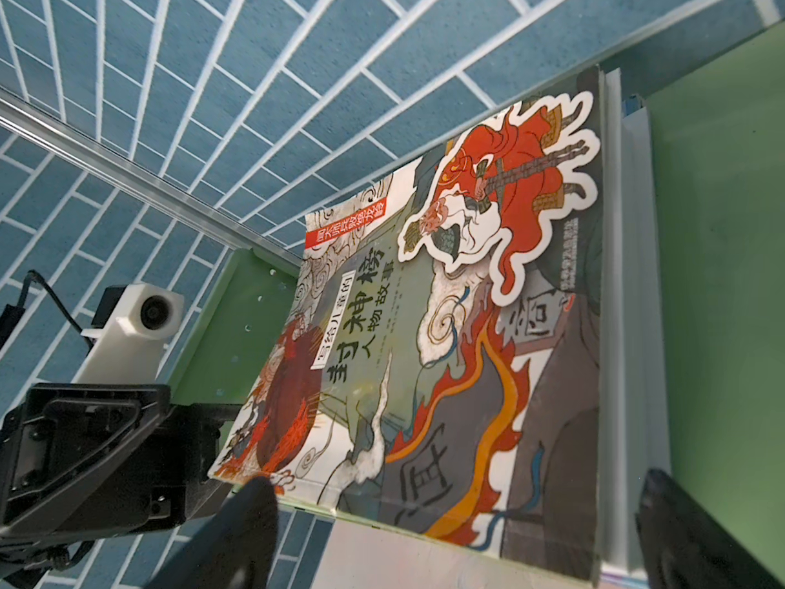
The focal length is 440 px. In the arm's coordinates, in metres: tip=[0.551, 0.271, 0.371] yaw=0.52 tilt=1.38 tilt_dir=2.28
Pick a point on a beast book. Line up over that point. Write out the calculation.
Beast book: at (419, 417)
Where the gripper would land: (550, 534)
Offset right in the picture ≈ -0.049 m
Offset up in the picture ≈ 0.047 m
Picture right, in the arm's axes = (cos(yaw), sin(yaw)) = (cos(0.52), sin(0.52)) = (0.868, 0.497)
Picture up, in the arm's axes = (-sin(yaw), cos(yaw)) = (-0.497, 0.868)
Move = offset right · picture right + offset up · picture up = -0.049 · (0.868, 0.497) + 0.047 · (-0.497, 0.868) = (-0.066, 0.016) m
New position = tip + move = (0.551, 0.271) + (-0.066, 0.016) = (0.485, 0.287) m
Distance to move = √((-0.066)² + 0.016²) = 0.068 m
Already lined up (within 0.02 m)? 0.068 ≥ 0.02, so no
